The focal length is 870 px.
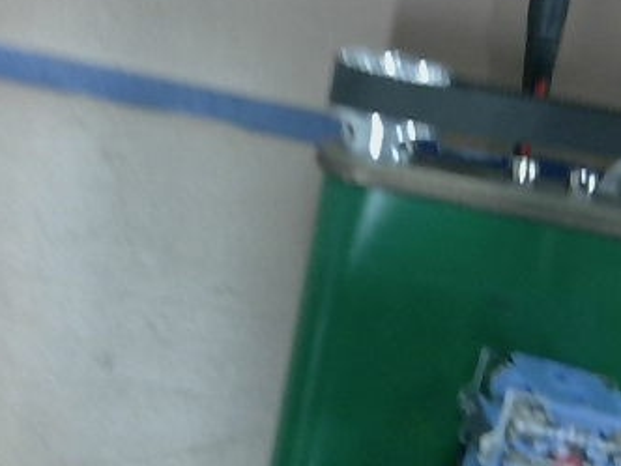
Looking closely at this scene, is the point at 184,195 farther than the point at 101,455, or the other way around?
the point at 101,455

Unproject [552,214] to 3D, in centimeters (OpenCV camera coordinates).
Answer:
(6.2, -0.5, 22.0)

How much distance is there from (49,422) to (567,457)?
18.3cm

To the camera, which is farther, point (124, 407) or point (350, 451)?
point (124, 407)

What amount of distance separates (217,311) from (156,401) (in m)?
0.04

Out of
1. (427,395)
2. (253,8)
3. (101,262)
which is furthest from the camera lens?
(101,262)

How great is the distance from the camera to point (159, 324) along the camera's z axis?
0.989ft

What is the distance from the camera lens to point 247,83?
28.3 centimetres

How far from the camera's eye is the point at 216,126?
0.29 metres

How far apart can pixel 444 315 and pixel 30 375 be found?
0.16 m

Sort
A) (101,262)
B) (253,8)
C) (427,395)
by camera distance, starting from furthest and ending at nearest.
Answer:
(101,262) > (253,8) > (427,395)

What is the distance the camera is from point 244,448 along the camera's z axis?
0.31 meters

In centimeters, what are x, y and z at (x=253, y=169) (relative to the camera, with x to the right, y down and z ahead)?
(-1.9, -2.1, 28.9)

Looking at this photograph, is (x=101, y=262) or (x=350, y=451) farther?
(x=101, y=262)

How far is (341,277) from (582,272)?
6.3cm

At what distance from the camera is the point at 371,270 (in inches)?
8.86

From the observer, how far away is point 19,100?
28.8 centimetres

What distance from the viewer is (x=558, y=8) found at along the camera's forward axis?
266 millimetres

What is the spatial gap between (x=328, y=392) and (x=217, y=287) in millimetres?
78

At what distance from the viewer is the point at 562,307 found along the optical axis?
0.729 feet

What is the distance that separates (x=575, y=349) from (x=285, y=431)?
0.08m

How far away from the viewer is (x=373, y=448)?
234 millimetres

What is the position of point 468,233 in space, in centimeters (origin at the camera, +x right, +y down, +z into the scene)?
(4.1, 0.0, 22.2)
